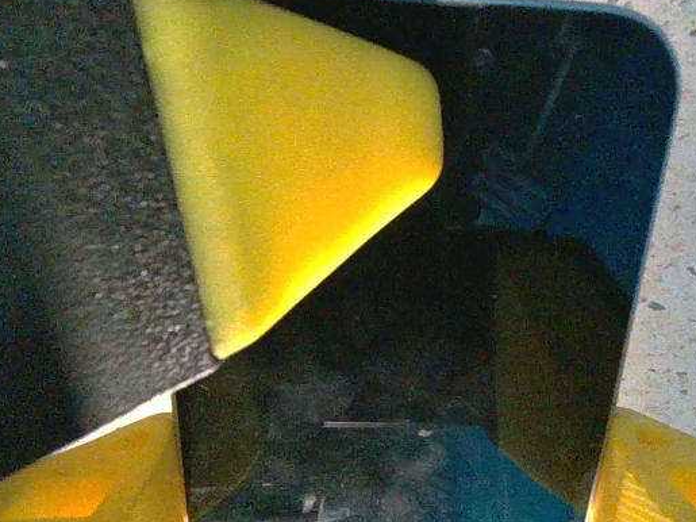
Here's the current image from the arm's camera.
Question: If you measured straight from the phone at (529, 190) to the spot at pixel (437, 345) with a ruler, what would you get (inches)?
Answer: Looks like 1.1 inches.

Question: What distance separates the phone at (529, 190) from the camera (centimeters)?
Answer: Maybe 7.4 centimeters.

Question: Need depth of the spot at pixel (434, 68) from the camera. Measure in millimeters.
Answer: About 72 millimeters.

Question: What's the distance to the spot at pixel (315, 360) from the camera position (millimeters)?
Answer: Depth: 84 millimeters.

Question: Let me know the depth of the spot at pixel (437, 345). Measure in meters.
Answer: The depth is 0.081 meters.

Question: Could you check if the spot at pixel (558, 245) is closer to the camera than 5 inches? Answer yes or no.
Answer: yes

